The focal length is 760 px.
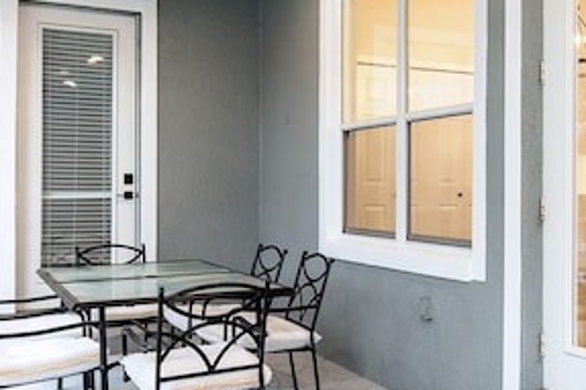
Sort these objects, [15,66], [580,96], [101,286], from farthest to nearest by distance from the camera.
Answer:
[15,66]
[101,286]
[580,96]

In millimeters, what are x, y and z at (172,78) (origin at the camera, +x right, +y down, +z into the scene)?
(-923, -908, 5927)

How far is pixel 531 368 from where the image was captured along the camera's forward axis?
3.30m

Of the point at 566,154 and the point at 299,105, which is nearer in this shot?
the point at 566,154

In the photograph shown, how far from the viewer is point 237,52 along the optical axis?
242 inches

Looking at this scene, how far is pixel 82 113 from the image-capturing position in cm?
576

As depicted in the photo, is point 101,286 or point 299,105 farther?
point 299,105

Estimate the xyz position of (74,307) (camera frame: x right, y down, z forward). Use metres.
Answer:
(-0.96, 0.49, 3.53)

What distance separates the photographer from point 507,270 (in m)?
3.36

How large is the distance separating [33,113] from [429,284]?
322cm

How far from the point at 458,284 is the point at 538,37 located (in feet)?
4.14

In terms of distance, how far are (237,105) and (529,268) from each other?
341cm

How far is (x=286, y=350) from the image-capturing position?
382 cm

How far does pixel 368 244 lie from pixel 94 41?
266 centimetres

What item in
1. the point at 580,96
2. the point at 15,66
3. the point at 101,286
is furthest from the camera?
the point at 15,66

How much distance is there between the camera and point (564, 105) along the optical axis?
10.4 feet

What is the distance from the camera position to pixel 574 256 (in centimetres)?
316

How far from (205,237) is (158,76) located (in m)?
1.30

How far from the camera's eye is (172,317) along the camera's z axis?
13.7 feet

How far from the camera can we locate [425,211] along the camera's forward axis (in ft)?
14.0

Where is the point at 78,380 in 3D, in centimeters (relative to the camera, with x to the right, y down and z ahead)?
(-122, 106, 461)

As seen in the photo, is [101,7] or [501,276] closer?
[501,276]

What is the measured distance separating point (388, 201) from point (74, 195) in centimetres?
247
